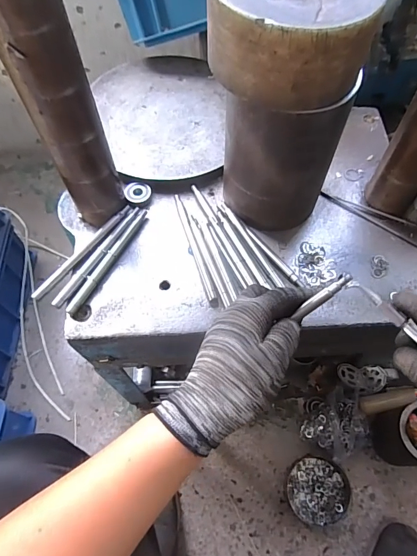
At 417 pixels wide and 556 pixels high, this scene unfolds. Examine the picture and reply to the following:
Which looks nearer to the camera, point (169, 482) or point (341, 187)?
point (169, 482)

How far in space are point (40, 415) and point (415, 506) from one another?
80.3 cm

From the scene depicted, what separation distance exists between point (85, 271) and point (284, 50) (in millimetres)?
316

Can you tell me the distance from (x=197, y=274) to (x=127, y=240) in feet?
0.339

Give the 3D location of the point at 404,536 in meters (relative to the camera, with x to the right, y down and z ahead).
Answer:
(0.369, 0.486, 0.664)

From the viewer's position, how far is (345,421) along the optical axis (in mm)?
740

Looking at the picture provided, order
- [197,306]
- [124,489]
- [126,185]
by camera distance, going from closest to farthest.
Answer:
[124,489] < [197,306] < [126,185]

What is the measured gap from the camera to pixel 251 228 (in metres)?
0.494

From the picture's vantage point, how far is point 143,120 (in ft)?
1.894

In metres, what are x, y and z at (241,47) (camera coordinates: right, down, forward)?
(0.027, -0.186, 0.312)

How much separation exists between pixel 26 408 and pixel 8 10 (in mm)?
755

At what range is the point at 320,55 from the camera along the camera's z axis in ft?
0.986

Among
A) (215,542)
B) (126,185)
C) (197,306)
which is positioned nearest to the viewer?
(197,306)

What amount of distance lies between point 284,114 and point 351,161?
0.261 meters

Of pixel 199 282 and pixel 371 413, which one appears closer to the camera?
pixel 199 282

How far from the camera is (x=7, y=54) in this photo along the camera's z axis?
0.319 m

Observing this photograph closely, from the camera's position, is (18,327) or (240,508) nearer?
(240,508)

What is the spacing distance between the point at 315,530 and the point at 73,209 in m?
0.725

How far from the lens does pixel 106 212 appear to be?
494 millimetres

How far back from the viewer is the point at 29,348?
2.925 feet

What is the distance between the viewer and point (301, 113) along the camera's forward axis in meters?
0.346

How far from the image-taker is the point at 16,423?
2.672ft

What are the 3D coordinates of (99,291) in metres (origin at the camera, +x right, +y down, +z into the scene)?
(-0.132, 0.017, 0.466)
